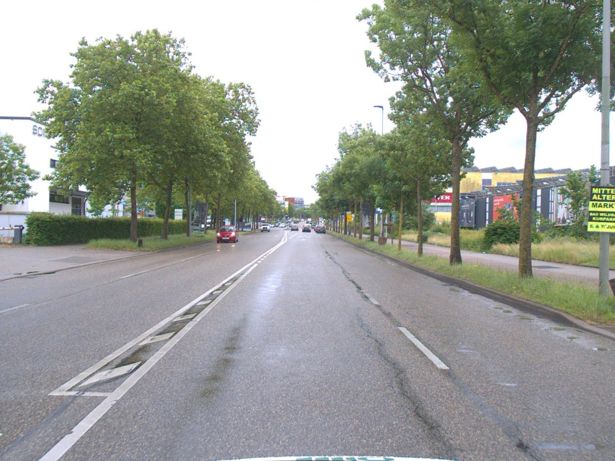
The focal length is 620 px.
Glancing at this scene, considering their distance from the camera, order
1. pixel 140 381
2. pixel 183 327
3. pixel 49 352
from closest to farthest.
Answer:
pixel 140 381 < pixel 49 352 < pixel 183 327

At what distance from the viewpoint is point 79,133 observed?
33070 millimetres

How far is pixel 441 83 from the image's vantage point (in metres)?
21.2

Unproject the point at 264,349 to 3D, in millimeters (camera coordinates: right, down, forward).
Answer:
(-525, 1399, 7655)

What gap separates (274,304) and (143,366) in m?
5.62

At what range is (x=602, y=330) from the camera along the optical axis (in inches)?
401

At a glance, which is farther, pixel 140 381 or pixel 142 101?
pixel 142 101

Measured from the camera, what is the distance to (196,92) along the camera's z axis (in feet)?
128

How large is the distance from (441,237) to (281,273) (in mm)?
39237

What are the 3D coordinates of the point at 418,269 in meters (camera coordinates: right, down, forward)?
(4.60, 1.52, 25.73)

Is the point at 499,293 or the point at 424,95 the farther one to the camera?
the point at 424,95

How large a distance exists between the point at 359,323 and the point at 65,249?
1039 inches

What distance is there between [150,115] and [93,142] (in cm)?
344

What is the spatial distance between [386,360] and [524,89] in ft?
37.0

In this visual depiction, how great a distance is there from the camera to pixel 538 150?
16.0 m

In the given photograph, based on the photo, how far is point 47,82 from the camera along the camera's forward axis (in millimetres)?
36653

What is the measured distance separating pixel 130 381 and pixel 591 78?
45.1 feet

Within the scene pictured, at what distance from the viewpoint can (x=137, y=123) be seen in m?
35.0

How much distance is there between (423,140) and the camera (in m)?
25.8

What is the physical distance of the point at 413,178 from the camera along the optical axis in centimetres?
3078

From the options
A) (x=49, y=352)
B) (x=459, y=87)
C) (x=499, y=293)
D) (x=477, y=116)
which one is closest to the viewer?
(x=49, y=352)

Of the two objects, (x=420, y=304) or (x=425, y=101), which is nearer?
(x=420, y=304)

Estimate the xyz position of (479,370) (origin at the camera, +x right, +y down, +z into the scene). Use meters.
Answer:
(1.96, 1.52, 7.07)
